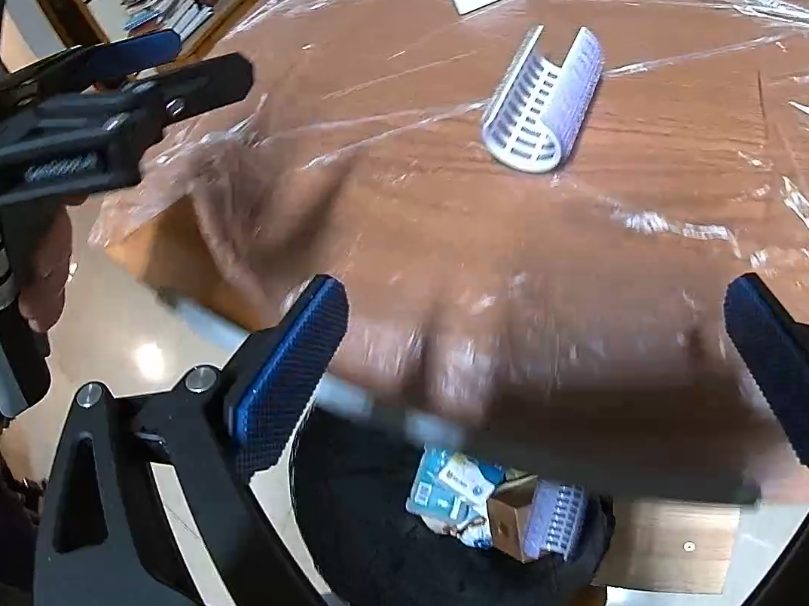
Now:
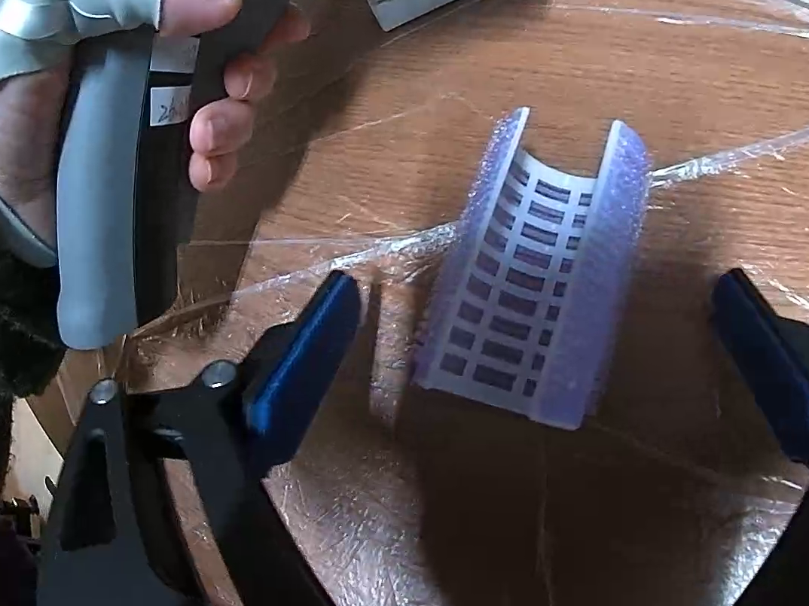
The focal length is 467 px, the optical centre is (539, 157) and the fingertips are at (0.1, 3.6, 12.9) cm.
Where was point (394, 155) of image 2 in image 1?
[466, 70]
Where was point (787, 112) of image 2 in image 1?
[695, 43]
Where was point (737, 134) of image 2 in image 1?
[661, 52]
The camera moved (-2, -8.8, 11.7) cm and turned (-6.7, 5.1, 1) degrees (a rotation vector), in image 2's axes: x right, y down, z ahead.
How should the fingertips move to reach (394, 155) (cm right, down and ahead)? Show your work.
Match in image 1: (466, 70)
Lens distortion: small
Corrected for the turn = (466, 70) rotated by (6.7, -5.1, -1) degrees = (418, 11)
Parallax in y = 11 - 155 = -144 px
Pixels from centre = 11 - 157 = -146 px
Depth = (focal length * move down - pixels from centre * move ahead) / parallax = (467 * (-8.8) - (-146) * 11.7) / (-144) = (-4109.6 - (-1708.2)) / (-144) = -2401.4 / (-144) = 16.7 cm
Right of the camera: about -5.4 cm
Down from the camera: about -0.1 cm
Offset = (right, down, depth) - fingertips = (-5.4, -0.1, 16.7) - (0.1, 3.6, 12.9) = (-5.5, -3.7, 3.8) cm
Between the fingers? no
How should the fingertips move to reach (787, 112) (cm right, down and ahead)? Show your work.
Match in image 1: (695, 43)
Lens distortion: too large to triangulate
Depth: about 15.4 cm
Right of the camera: about 9.1 cm
Down from the camera: about -1.6 cm
Offset = (right, down, depth) - fingertips = (9.1, -1.6, 15.4) - (0.1, 3.6, 12.9) = (9.0, -5.2, 2.5) cm
Between the fingers? no
